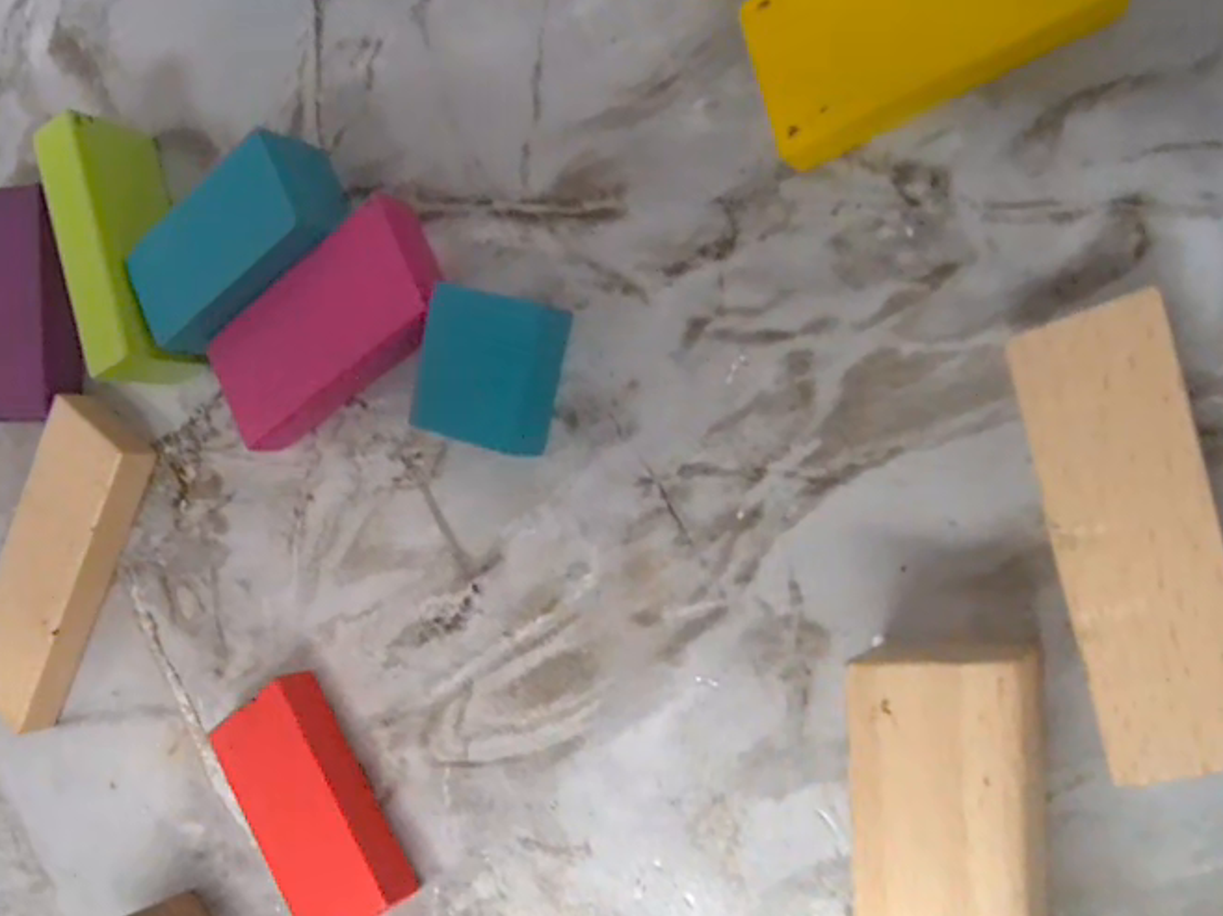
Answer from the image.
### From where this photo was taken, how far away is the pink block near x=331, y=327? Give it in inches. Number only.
11.4

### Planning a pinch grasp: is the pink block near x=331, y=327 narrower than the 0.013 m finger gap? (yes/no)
no

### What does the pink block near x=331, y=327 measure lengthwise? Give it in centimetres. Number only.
6.3

